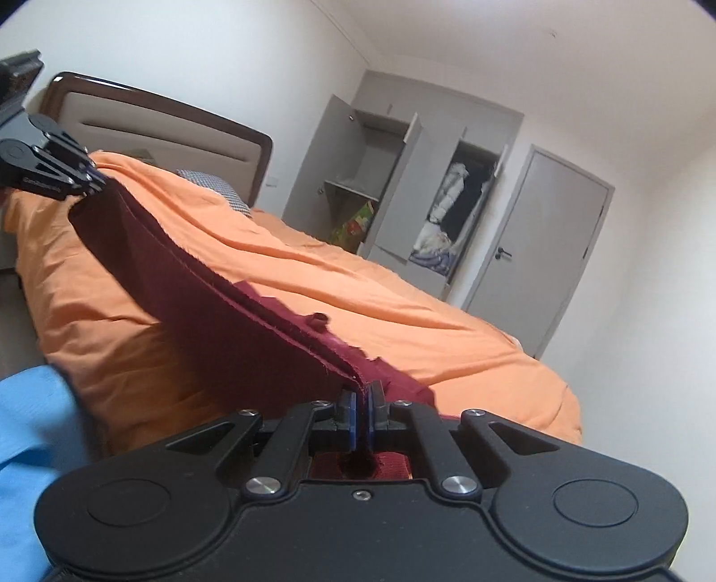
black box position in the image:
not in view
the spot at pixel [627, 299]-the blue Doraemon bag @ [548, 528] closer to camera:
not in view
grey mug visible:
no
